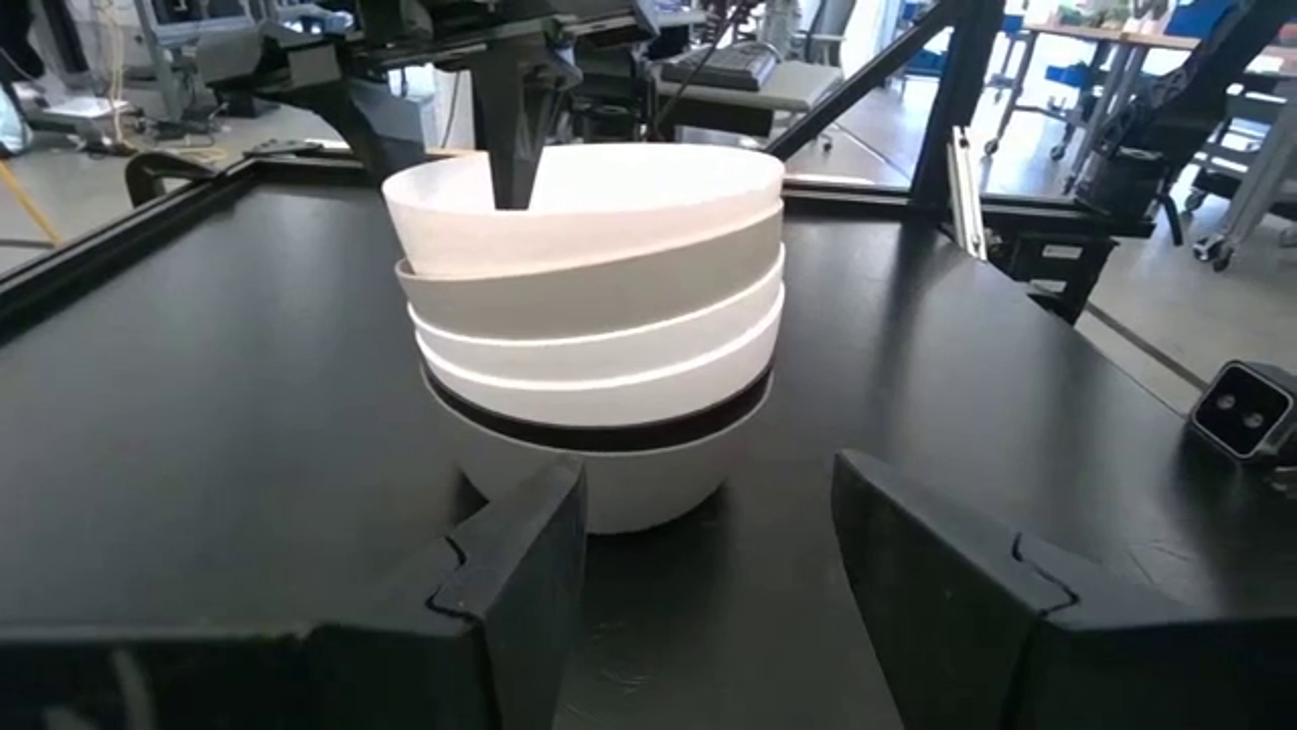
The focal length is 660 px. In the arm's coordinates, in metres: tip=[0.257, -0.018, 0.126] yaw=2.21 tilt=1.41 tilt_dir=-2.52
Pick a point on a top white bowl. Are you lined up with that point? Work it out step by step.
Top white bowl: pixel (461, 236)
Going straight down, the gripper lands: below the picture
Gap right in the picture ~ -0.070 m
Gap up in the picture ~ 0.112 m
Picture right, in the arm's axes = (cos(yaw), sin(yaw)) = (cos(2.21), sin(2.21)) = (-0.597, 0.803)
Picture up, in the arm's axes = (-sin(yaw), cos(yaw)) = (-0.803, -0.597)
Move = gap right * picture right + gap up * picture up = -0.070 * (-0.597, 0.803) + 0.112 * (-0.803, -0.597) = (-0.048, -0.123) m
Goal = tip + move = (0.257, -0.018) + (-0.048, -0.123) = (0.209, -0.141) m
Distance to move = sqrt((-0.048)**2 + (-0.123)**2) = 0.132 m
Lined up (within 0.02 m)? 0.132 >= 0.02, so no
